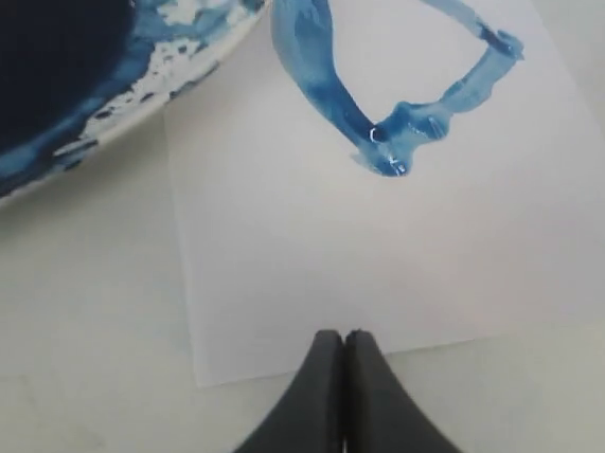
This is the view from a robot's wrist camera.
### How far in front of the tool tip does the large white paper sheet at [424, 275] sit along the tool axis, ignoring sideways offset?
a: 0.8 cm b: 6.7 cm c: 3.2 cm d: 1.6 cm
b

### How far should you strafe to line up with the large white paper sheet at [424, 275]?
a: 2.9 cm left b: 2.9 cm right
b

